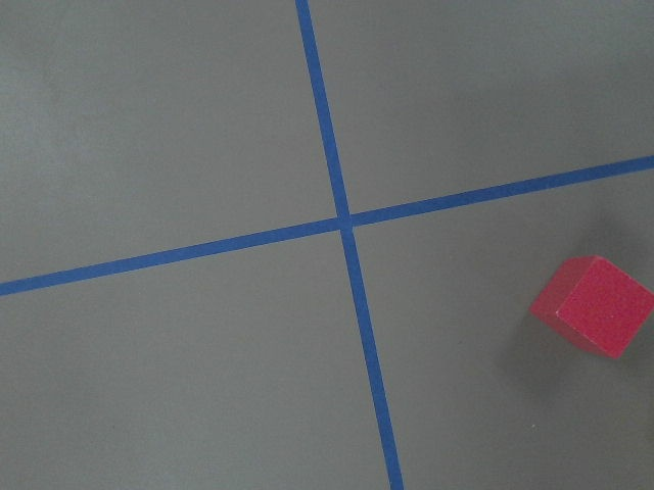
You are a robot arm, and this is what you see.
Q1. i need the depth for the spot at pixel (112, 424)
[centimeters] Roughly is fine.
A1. 37 cm.

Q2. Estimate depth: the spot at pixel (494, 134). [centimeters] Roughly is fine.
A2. 37 cm.

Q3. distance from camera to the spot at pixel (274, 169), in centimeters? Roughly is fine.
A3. 38 cm.

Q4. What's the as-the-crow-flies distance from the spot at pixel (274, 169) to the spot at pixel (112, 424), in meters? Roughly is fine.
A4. 0.24 m.

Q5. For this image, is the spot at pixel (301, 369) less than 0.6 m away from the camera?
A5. Yes.

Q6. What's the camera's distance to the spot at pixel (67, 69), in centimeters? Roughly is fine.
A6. 39 cm.

